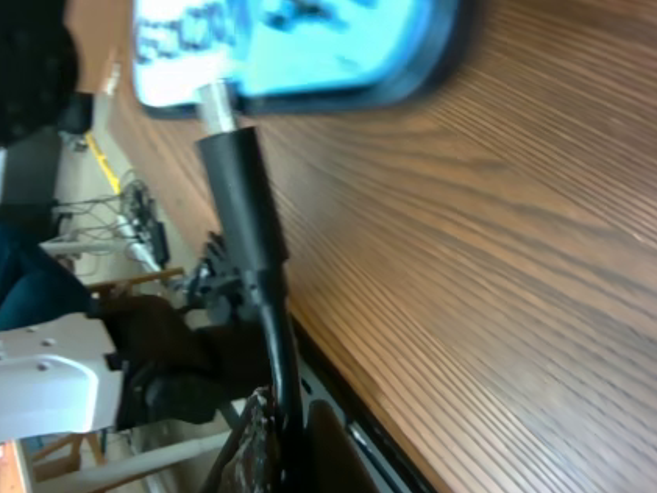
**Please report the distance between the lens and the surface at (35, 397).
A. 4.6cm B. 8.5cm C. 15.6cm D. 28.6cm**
D.

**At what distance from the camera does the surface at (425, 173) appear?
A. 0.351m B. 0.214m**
A.

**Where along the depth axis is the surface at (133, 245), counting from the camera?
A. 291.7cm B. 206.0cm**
A.

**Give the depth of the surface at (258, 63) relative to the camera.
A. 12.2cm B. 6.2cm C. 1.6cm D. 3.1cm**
B.

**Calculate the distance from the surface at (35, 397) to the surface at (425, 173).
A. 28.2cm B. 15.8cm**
A.

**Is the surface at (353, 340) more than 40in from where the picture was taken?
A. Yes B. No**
B.

